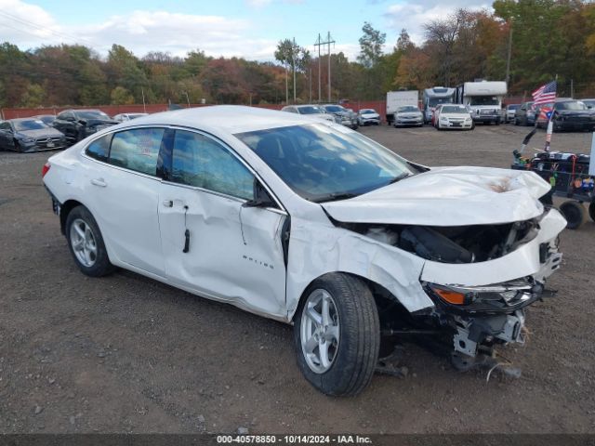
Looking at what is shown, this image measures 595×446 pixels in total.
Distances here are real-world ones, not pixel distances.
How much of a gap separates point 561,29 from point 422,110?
24686 mm

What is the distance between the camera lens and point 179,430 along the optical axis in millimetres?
2779

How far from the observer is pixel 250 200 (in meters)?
3.40

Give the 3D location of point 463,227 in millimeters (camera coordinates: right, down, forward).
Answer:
(1013, 26, 3082)

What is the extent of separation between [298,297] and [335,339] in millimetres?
352

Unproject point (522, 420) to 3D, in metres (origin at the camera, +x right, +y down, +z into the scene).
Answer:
(1.24, 1.09, 2.79)

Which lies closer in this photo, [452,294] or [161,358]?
[452,294]

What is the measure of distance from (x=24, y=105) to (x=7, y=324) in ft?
252

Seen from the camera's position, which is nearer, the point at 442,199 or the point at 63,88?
the point at 442,199

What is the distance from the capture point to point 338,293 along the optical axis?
2.88m

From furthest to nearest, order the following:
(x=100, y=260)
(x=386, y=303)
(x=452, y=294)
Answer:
(x=100, y=260) → (x=386, y=303) → (x=452, y=294)

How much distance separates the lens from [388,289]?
2.82m

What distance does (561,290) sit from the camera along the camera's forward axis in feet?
14.7

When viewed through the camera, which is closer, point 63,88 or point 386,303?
point 386,303

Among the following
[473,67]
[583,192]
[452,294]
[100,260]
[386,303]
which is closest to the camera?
[452,294]

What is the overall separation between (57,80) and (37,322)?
8240 cm

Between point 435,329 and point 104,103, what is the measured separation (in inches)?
3338

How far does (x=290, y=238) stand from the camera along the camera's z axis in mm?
3180

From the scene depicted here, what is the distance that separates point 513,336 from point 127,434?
217 cm

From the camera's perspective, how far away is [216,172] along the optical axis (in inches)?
145

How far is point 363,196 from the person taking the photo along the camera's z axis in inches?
130

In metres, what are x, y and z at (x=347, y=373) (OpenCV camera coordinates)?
(0.28, 0.84, 2.83)

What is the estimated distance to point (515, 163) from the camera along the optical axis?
7547 millimetres
